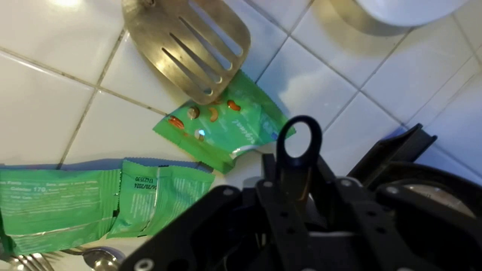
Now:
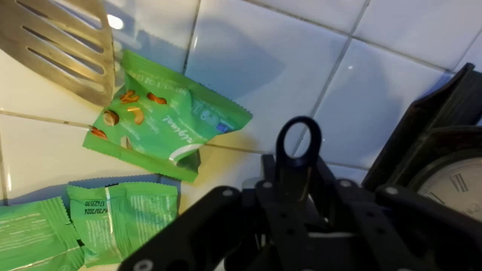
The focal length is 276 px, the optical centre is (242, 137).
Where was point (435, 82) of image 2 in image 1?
[394, 130]
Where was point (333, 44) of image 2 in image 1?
[348, 93]
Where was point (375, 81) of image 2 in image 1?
[363, 122]
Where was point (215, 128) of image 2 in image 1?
[270, 136]
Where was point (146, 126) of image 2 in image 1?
[218, 124]
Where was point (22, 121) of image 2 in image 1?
[115, 99]
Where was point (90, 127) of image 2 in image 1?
[167, 115]
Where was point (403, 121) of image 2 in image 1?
[369, 153]
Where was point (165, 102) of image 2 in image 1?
[239, 109]
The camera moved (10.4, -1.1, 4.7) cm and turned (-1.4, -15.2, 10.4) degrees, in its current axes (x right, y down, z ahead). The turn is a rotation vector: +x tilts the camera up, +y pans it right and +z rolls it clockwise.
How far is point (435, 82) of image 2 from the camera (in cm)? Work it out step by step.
In image 1: (394, 130)
Lens distortion: small
With the camera's turn undone = (394, 130) rotated by (1.4, 15.2, -10.4) degrees = (503, 80)
Disparity in x = 503 − 435 = 68 px
Pixels from centre = 503 − 242 = 261 px
Depth = (focal length × move right − pixels from centre × move ahead) / disparity = (276 × 10.4 − 261 × 4.7) / 68 = (2870.4 − 1226.7) / 68 = 1643.7 / 68 = 24.2 cm
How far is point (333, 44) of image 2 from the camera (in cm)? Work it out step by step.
In image 1: (348, 93)
Lens distortion: small
With the camera's turn undone = (348, 93) rotated by (1.4, 15.2, -10.4) degrees = (432, 50)
Disparity in x = 432 − 333 = 99 px
Pixels from centre = 432 − 242 = 190 px
Depth = (focal length × move right − pixels from centre × move ahead) / disparity = (276 × 10.4 − 190 × 4.7) / 99 = (2870.4 − 893) / 99 = 1977.4 / 99 = 20.0 cm
